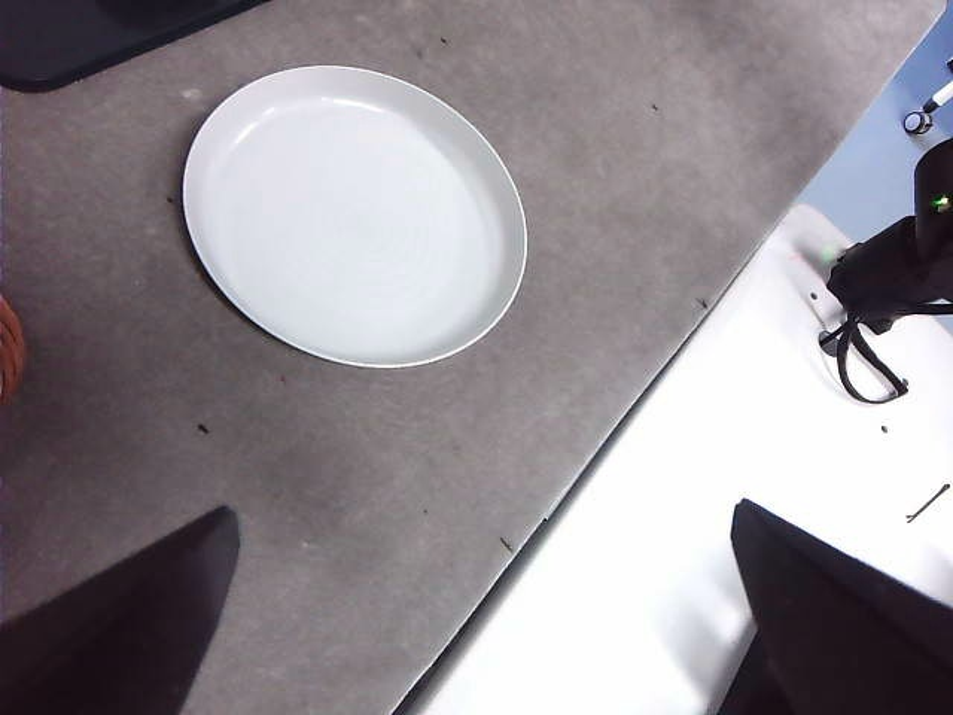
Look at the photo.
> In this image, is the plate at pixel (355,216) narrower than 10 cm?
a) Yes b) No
b) No
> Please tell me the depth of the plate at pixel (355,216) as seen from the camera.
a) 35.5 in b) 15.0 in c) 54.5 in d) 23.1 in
b) 15.0 in
